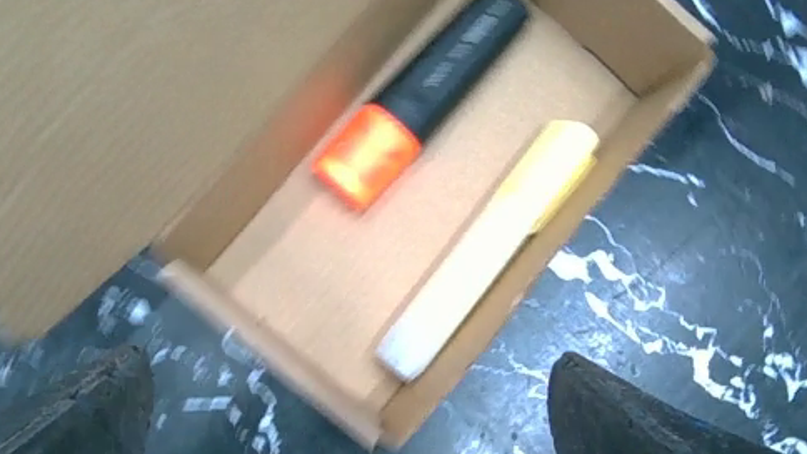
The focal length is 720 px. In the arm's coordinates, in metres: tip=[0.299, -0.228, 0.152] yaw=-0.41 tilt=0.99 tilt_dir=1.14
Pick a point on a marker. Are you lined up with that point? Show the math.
Marker: pixel (364, 159)
Spot straight below the gripper: (337, 363)
Error right in the picture ≈ 0.009 m
Error up in the picture ≈ 0.076 m
Picture right, in the arm's axes = (cos(yaw), sin(yaw)) = (cos(-0.41), sin(-0.41)) = (0.917, -0.399)
Picture up, in the arm's axes = (-sin(yaw), cos(yaw)) = (0.399, 0.917)
Move = error right × picture right + error up × picture up = 0.009 × (0.917, -0.399) + 0.076 × (0.399, 0.917) = (0.039, 0.066) m
New position = tip + move = (0.299, -0.228) + (0.039, 0.066) = (0.338, -0.162) m
Distance to move = √(0.039² + 0.066²) = 0.077 m
Lined up (within 0.02 m)? 0.077 ≥ 0.02, so no
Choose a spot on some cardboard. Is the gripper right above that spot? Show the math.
Cardboard: pixel (152, 20)
Spot straight below the gripper: (337, 363)
Error right in the picture ≈ -0.052 m
Error up in the picture ≈ 0.090 m
Picture right, in the arm's axes = (cos(yaw), sin(yaw)) = (cos(-0.41), sin(-0.41)) = (0.917, -0.399)
Picture up, in the arm's axes = (-sin(yaw), cos(yaw)) = (0.399, 0.917)
Move = error right × picture right + error up × picture up = -0.052 × (0.917, -0.399) + 0.090 × (0.399, 0.917) = (-0.012, 0.103) m
New position = tip + move = (0.299, -0.228) + (-0.012, 0.103) = (0.287, -0.125) m
Distance to move = √((-0.012)² + 0.103²) = 0.104 m
Lined up (within 0.02 m)? 0.104 ≥ 0.02, so no
